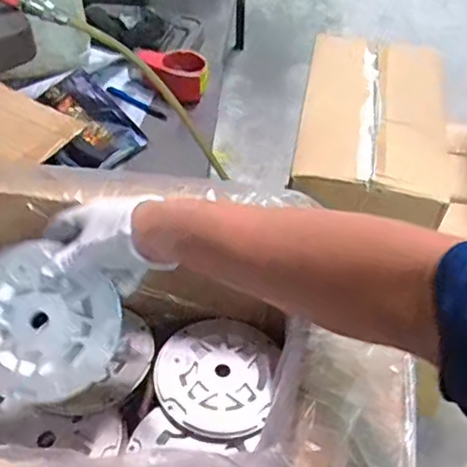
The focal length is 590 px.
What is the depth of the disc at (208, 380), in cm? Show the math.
Opposite edges: (152, 378), (274, 378)
Physical span ≈ 12.8 cm
Span in the image = 274 - 152 = 122 px
Depth = focal length × physical span / span in the image = 590 × 12.8 / 122 = 61.9 cm
